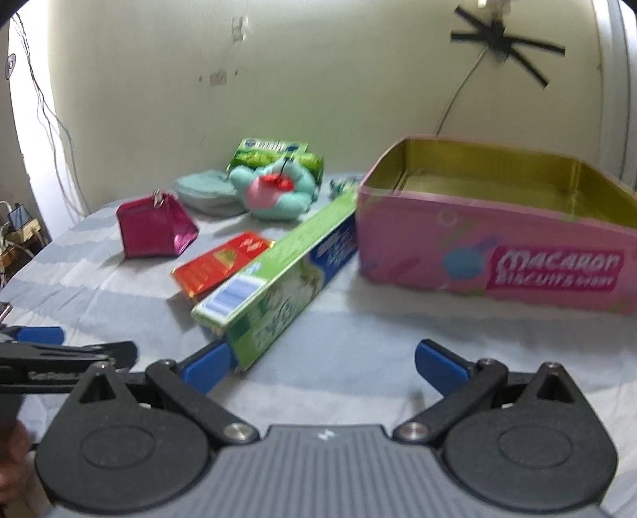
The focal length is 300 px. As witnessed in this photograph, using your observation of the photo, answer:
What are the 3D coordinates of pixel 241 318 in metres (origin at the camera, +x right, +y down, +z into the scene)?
(-0.047, 0.023, 0.161)

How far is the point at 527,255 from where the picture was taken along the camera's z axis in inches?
6.44

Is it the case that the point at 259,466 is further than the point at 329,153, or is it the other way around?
the point at 329,153

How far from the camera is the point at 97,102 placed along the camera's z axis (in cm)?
45.1

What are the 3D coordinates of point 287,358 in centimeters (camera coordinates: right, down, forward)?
(-2.4, 5.1, 18.1)

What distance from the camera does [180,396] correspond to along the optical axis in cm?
6.8

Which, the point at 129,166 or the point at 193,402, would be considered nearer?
the point at 193,402

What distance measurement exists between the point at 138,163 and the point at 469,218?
2.223ft

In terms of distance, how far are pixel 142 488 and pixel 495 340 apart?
0.197m

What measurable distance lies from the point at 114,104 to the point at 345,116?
1.710 feet

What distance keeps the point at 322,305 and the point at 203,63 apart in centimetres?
50.7

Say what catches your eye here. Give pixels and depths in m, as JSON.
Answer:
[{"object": "long green box", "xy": [278, 275], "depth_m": 0.183}, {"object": "plush toy", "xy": [275, 191], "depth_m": 0.318}, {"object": "pink open tin", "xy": [493, 247], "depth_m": 0.171}, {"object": "teal cloth pouch", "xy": [207, 191], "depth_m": 0.382}]

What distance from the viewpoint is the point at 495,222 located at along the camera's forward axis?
0.530ft

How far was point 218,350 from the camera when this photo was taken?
11.9cm

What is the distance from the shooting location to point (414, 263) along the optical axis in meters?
0.202

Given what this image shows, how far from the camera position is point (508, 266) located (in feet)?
0.571

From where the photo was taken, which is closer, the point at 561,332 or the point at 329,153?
the point at 561,332

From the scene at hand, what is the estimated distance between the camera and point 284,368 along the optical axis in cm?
17.5
